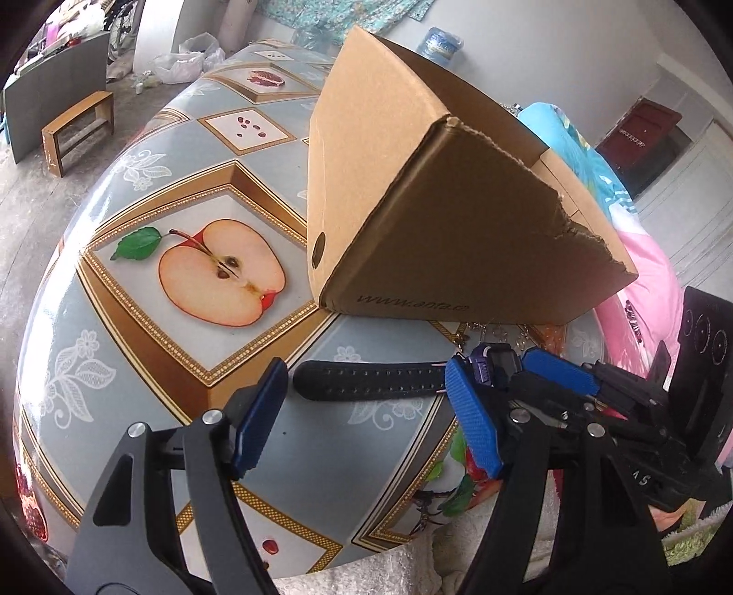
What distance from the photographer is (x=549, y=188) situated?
7.9 centimetres

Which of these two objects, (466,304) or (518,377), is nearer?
(518,377)

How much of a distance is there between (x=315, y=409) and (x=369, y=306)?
0.196ft

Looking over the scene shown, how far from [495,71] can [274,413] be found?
100.29 inches

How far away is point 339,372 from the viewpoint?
0.427ft

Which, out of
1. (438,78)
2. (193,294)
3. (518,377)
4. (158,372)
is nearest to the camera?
(158,372)

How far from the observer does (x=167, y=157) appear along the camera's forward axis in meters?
0.145

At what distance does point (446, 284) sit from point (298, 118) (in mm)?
231

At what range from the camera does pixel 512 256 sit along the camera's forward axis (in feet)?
0.388

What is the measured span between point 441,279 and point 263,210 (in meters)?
0.117

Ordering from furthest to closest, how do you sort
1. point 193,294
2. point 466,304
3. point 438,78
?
1. point 438,78
2. point 466,304
3. point 193,294

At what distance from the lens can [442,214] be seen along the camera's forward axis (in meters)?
0.091

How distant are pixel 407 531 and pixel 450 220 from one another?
15.1cm

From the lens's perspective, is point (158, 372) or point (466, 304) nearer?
point (158, 372)

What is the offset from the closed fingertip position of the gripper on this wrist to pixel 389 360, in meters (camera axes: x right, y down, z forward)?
(0.012, 0.004, 0.024)

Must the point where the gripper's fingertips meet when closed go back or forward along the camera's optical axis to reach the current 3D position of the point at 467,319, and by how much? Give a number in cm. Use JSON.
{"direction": "forward", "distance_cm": 6.0}

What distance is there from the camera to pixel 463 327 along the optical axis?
0.638ft

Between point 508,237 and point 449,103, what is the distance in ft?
0.814

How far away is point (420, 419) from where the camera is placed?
0.143m

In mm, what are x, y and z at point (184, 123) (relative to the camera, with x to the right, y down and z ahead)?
(-155, -141, 167)

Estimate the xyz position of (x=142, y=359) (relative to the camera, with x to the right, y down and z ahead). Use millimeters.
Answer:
(-99, 30, 92)

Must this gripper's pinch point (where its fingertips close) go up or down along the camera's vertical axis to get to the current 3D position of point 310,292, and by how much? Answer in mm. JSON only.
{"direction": "up", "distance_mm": 34}

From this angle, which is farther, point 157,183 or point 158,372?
point 157,183

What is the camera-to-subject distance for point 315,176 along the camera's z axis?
17.7cm

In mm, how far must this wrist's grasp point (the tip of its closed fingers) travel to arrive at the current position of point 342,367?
13

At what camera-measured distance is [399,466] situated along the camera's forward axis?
123 millimetres

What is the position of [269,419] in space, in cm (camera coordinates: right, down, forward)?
(-3.4, 4.4, 8.6)
